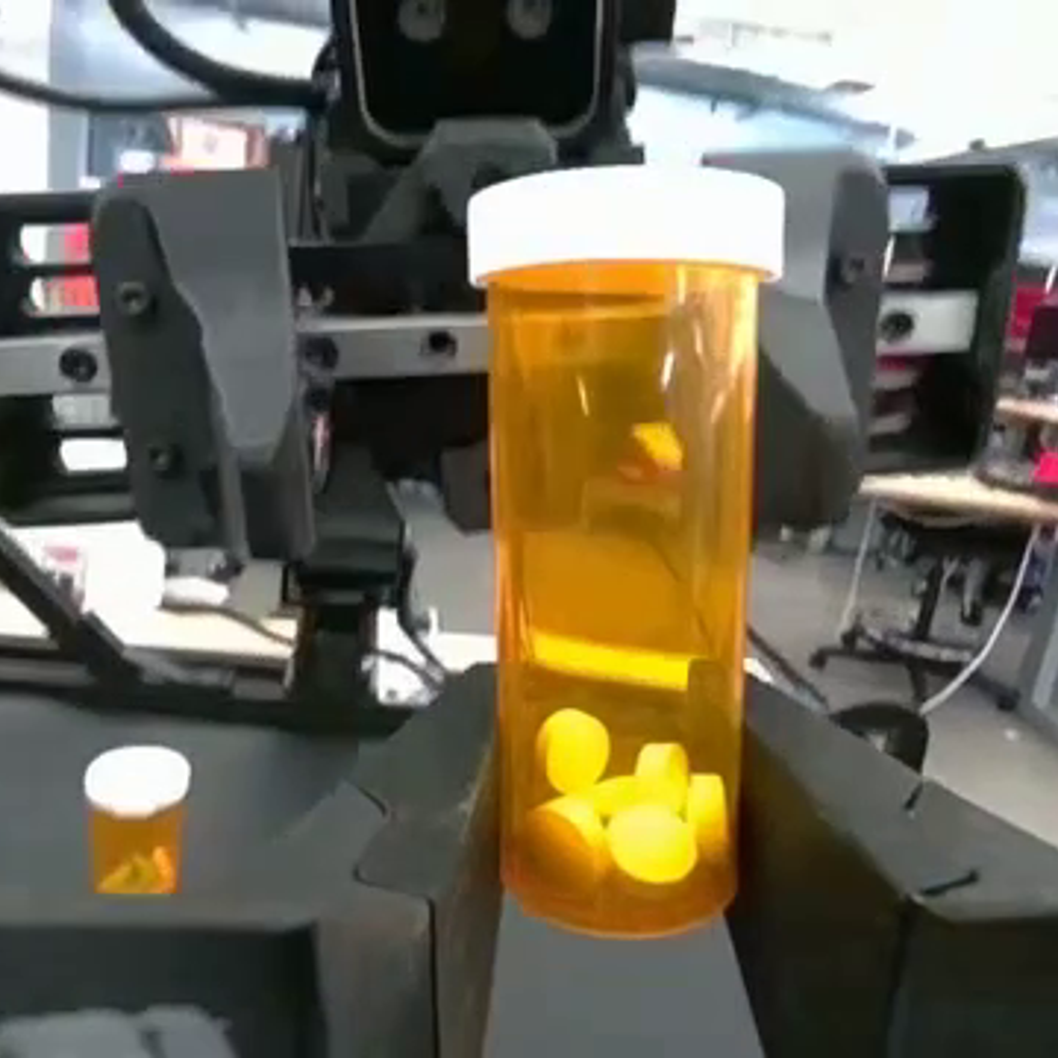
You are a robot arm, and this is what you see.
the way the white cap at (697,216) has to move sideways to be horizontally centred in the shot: left.
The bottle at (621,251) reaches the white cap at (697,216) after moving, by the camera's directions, 6 millimetres right, 3 millimetres up and 1 millimetre forward.
